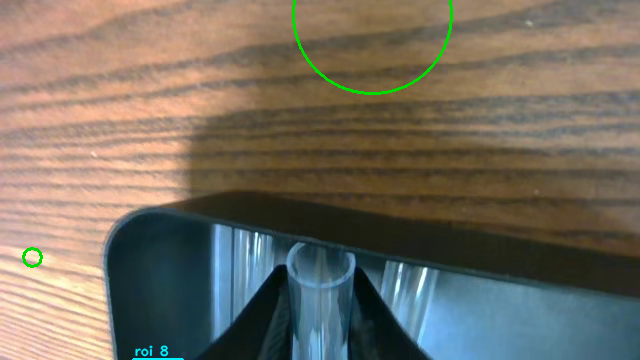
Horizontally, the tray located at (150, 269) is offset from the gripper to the left.
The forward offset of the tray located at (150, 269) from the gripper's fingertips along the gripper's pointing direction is 0.9cm.
